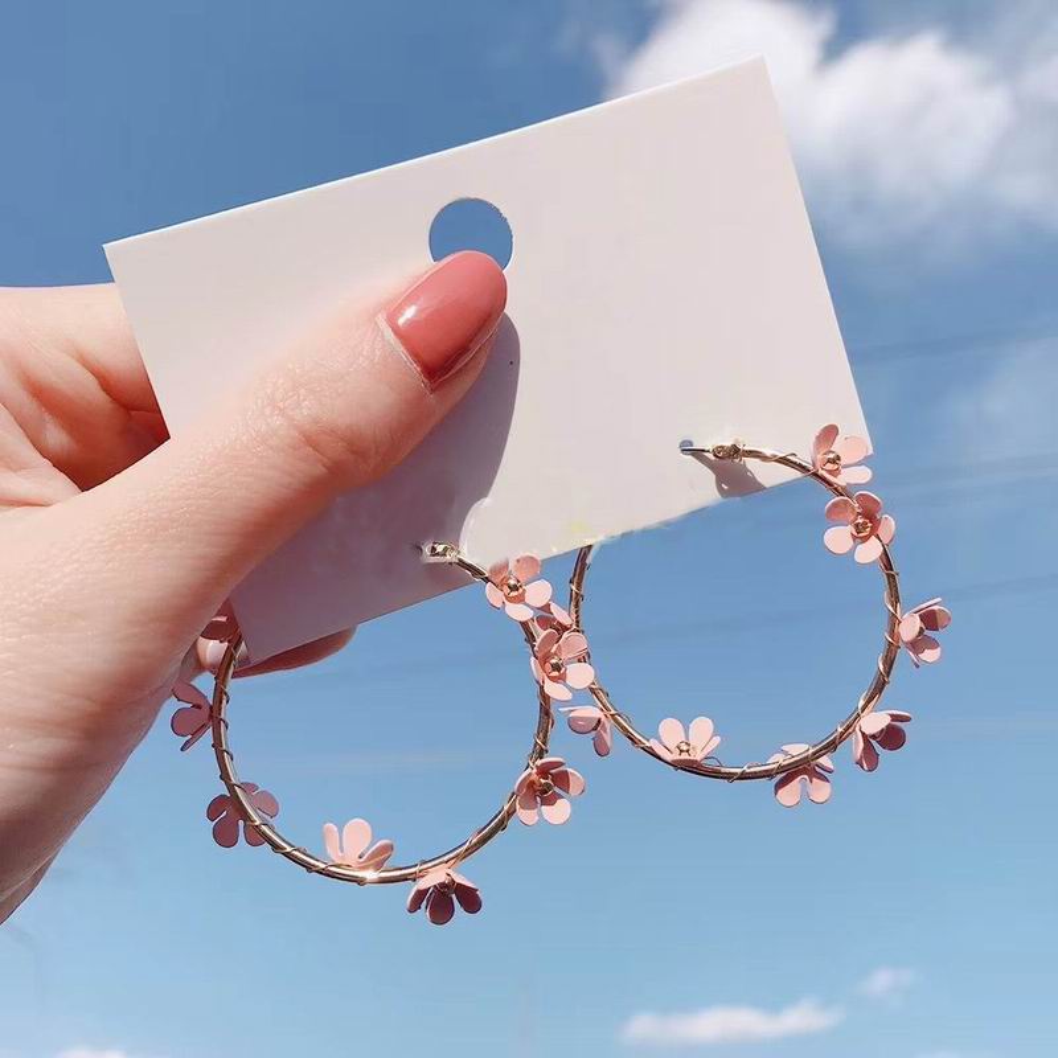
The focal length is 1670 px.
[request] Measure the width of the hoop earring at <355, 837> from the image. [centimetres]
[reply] 4.8
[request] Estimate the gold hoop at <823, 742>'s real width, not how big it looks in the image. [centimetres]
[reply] 4.4
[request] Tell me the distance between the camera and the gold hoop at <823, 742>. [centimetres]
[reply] 21.9
